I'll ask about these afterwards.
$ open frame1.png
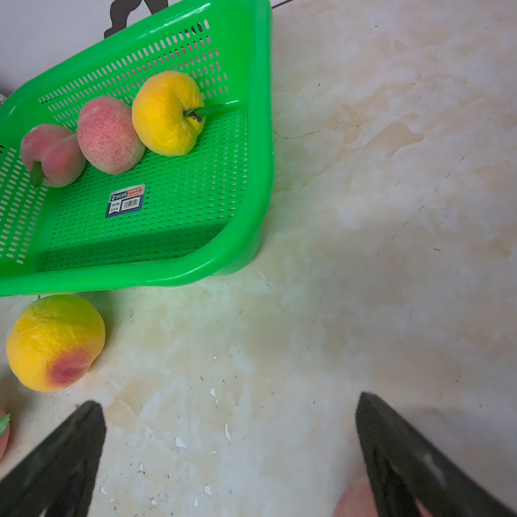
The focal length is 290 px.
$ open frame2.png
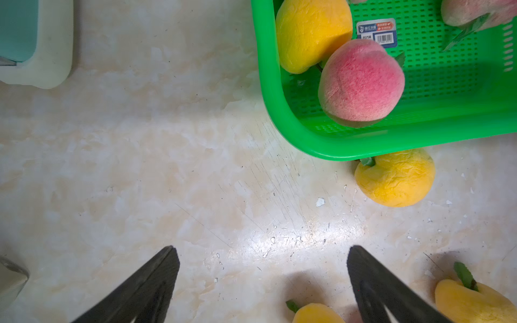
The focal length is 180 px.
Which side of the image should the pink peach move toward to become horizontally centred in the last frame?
Left
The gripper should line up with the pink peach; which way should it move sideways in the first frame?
Left
